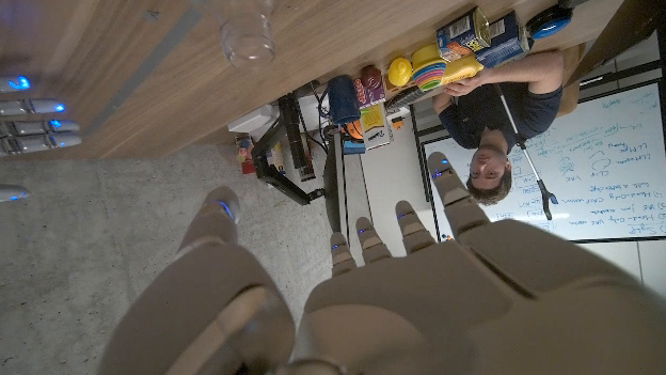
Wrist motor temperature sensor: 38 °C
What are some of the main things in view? A robot hand, a wooden table, a person in a dark shirt, a whiteboard with writing, a reacher grabber and various colourful items are in view.
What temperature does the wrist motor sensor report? 38 °C
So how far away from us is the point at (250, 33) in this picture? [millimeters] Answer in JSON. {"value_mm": 122}
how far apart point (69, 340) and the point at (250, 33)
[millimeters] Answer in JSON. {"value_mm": 862}
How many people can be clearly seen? One person can be clearly seen.
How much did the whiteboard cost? I can't tell the whiteboard's price from the photo.
